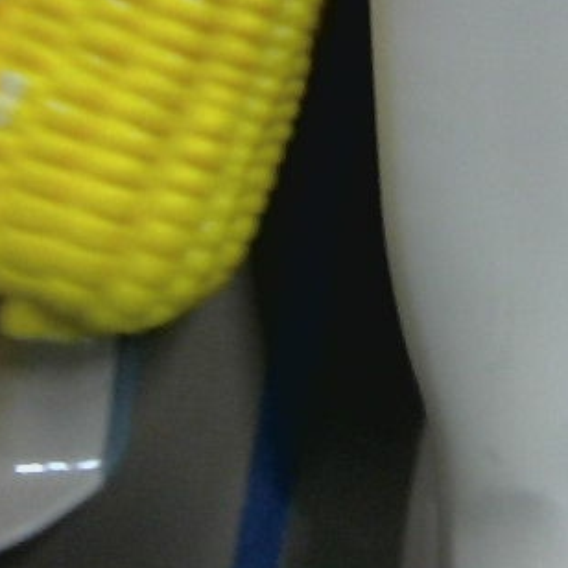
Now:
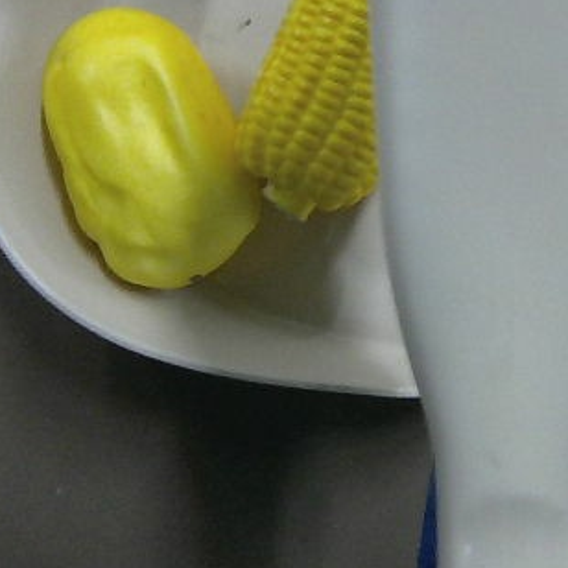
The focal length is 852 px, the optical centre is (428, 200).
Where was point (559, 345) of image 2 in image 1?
moved
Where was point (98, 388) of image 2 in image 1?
out of view
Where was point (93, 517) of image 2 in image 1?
out of view
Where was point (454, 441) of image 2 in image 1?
moved
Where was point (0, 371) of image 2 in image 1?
out of view
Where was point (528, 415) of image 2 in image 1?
moved
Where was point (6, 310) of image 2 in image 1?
out of view
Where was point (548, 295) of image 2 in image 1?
moved
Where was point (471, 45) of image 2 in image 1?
moved
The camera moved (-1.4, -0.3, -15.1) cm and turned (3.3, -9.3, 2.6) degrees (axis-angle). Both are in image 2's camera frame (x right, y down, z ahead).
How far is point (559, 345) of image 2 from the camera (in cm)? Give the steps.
Match in image 1: it moved, so can't triangulate
Depth by eye ≈ 11.4 cm
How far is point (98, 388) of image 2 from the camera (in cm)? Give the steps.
Match in image 1: out of view, so can't triangulate
Depth by eye ≈ 33.6 cm
